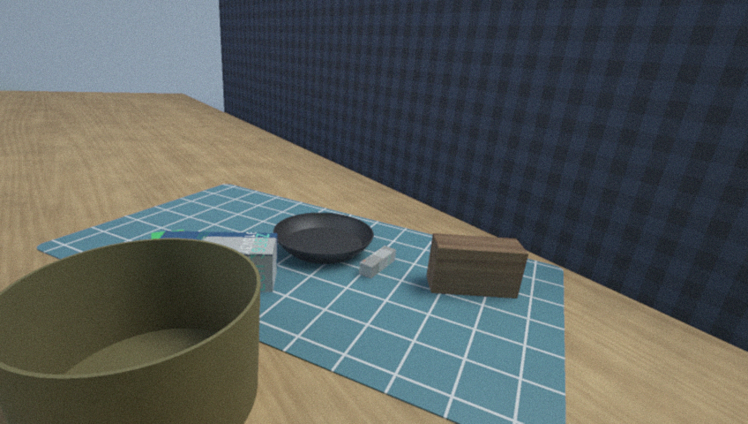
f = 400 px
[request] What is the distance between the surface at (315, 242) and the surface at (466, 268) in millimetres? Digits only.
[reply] 174
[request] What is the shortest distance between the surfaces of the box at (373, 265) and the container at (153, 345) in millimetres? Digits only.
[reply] 143
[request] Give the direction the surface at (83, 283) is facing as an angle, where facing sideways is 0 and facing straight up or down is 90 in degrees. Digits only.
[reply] 2
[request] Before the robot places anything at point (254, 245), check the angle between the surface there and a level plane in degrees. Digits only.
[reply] 0
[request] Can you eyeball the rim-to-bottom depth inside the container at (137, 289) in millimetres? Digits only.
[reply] 74
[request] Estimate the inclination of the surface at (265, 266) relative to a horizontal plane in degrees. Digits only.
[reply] 90
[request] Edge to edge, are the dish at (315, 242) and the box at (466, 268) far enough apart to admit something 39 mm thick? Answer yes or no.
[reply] yes
